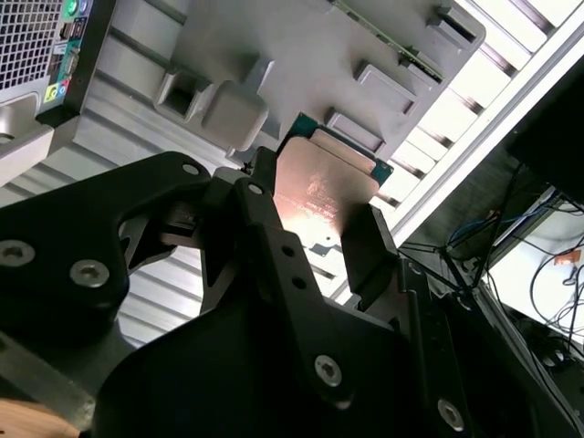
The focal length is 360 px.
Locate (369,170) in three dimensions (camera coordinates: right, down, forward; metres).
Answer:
(0.031, -0.019, 0.143)

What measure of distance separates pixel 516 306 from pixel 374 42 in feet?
4.932

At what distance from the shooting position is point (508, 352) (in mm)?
95

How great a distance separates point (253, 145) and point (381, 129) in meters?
0.122

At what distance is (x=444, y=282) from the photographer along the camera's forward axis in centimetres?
116.2

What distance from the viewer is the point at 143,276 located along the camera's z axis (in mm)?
442

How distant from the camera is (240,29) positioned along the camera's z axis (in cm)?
29.6

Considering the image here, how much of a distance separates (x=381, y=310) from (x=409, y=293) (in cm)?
1.1

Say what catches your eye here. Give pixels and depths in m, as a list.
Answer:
- cpu (325, 187): 0.145 m

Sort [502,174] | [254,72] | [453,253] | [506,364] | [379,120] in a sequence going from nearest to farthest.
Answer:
[506,364] → [254,72] → [379,120] → [502,174] → [453,253]

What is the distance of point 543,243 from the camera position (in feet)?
4.169

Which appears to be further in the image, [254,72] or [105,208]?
[254,72]

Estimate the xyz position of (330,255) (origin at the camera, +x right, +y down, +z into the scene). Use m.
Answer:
(0.047, 0.045, 0.425)

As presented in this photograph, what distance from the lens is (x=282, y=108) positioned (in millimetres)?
329

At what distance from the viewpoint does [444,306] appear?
108 millimetres

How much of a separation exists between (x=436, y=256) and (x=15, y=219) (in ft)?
4.657

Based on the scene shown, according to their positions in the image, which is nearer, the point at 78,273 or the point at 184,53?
the point at 78,273

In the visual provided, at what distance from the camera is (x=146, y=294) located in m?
0.457
